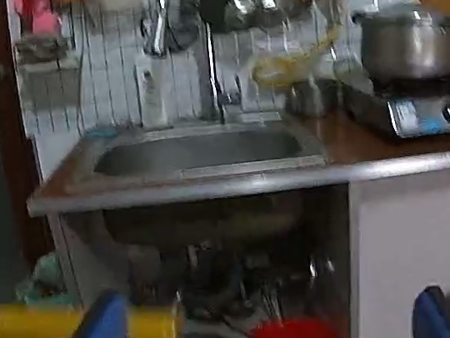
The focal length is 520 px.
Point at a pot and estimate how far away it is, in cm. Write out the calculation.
Position in the image: (411, 40)
Edges: (411, 2), (413, 80)
Apparent size = √((413 − 411)² + (80 − 2)²) = 78 px
Actual size ≈ 17.7 cm
Distance from the camera = focal length × actual size ÷ apparent size = 520 × 17.7 ÷ 78 = 118.0 cm
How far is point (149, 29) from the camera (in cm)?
124.3
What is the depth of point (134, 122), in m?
1.447
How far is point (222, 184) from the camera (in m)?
0.932
